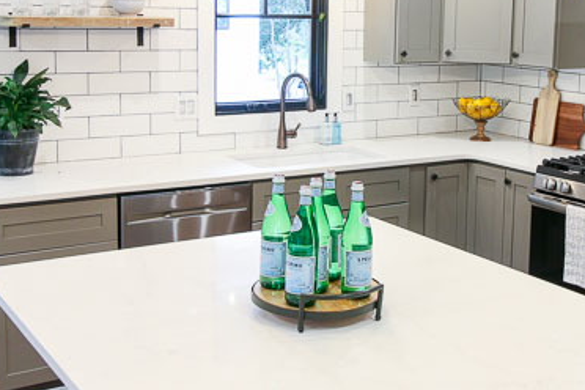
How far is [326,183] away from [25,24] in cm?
215

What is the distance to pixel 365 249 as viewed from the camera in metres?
2.26

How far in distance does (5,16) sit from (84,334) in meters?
2.18

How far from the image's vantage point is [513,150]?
4882mm

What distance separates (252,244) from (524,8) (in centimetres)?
250

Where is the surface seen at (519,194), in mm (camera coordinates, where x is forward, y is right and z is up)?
(4498, 1127, 3)

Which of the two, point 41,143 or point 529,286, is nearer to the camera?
point 529,286

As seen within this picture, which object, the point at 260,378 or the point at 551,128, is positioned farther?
the point at 551,128

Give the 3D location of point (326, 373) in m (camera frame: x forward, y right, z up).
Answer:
(1.98, 0.07, -0.38)

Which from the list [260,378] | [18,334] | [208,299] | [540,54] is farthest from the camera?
[540,54]

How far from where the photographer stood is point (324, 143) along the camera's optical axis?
16.5 ft

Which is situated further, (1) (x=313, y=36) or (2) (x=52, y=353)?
(1) (x=313, y=36)

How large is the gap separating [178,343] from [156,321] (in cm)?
16

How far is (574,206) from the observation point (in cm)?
407

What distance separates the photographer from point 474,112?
17.0 feet

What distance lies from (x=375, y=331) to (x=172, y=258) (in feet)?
2.78

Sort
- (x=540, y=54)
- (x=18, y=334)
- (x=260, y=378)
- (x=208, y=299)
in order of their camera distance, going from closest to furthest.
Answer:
(x=260, y=378), (x=208, y=299), (x=18, y=334), (x=540, y=54)

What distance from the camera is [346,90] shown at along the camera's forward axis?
5104 mm

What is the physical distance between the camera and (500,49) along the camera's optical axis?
488 centimetres

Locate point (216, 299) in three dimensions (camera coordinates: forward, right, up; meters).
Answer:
(2.46, -0.20, -0.27)

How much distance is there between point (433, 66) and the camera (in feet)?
17.6

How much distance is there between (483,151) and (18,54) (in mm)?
2365

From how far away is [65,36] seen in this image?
423 cm
